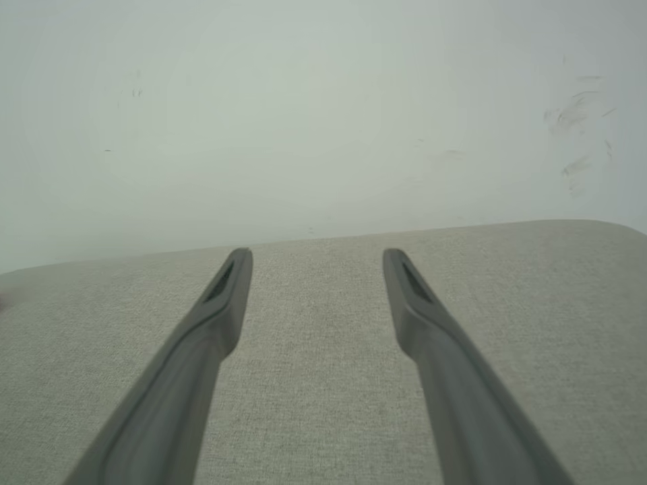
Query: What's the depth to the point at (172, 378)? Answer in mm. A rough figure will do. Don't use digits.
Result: sixty-seven millimetres
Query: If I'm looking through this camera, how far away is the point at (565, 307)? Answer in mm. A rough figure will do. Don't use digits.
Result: two hundred ninety-nine millimetres
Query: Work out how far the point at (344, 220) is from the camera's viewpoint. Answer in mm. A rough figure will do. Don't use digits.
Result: six hundred fifty-seven millimetres
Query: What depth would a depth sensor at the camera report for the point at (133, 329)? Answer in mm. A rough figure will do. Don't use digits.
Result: three hundred forty-six millimetres
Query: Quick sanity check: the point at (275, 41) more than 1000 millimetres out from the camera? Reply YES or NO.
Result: NO
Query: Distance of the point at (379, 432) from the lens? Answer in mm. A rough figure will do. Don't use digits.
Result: two hundred twenty-two millimetres
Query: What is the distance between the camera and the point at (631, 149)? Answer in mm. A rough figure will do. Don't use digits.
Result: five hundred fifty-one millimetres
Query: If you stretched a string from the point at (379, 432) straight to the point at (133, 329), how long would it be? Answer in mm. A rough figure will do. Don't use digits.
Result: two hundred seventy-four millimetres
